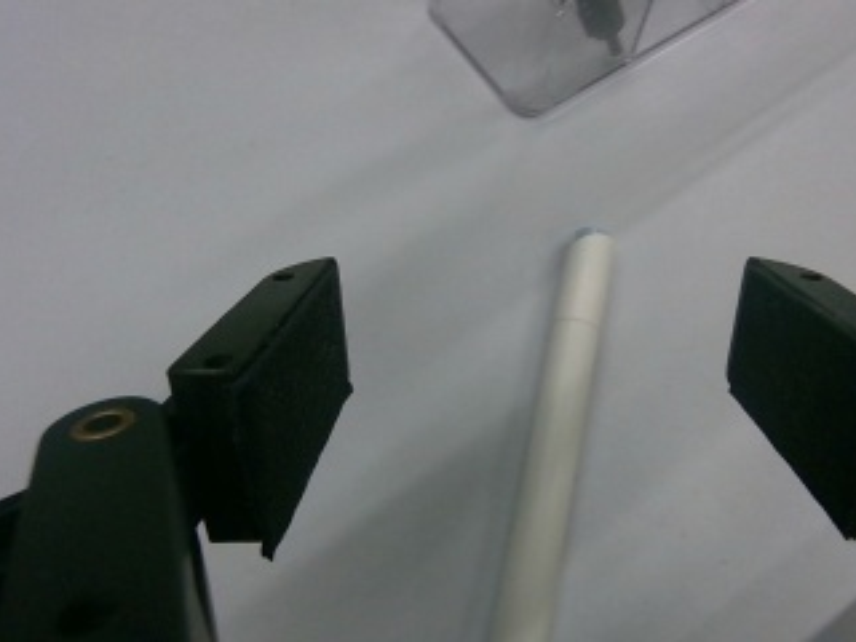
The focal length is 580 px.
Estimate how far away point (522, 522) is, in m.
0.135
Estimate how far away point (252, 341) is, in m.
0.076
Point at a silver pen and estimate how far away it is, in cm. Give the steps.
Pixel: (563, 413)
Edges: (530, 433), (580, 443)
Size in pixels = sqrt((580 - 530)^2 + (443 - 433)^2) = 51 px
Physical size: about 1.3 cm
Depth = focal length * physical size / size in pixels = 580 * 1.3 / 51 = 14.8 cm
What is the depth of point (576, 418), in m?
0.144
